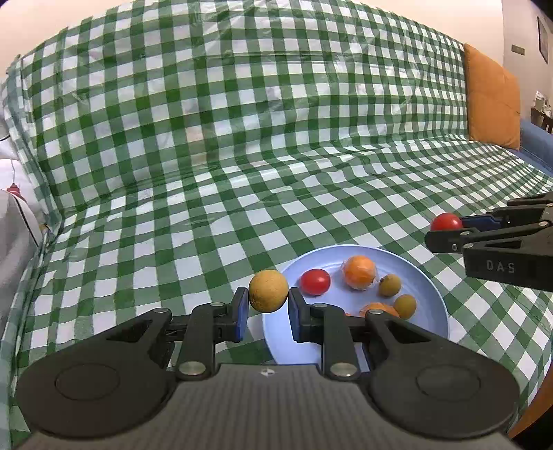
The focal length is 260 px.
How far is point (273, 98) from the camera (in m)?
0.516
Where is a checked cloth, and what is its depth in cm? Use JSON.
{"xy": [194, 146], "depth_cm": 49.6}
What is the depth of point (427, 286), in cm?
25.5
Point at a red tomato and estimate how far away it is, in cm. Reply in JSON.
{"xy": [315, 280], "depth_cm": 27.5}
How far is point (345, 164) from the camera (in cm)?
52.0
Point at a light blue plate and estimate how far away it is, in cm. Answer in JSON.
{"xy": [431, 314], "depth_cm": 23.4}
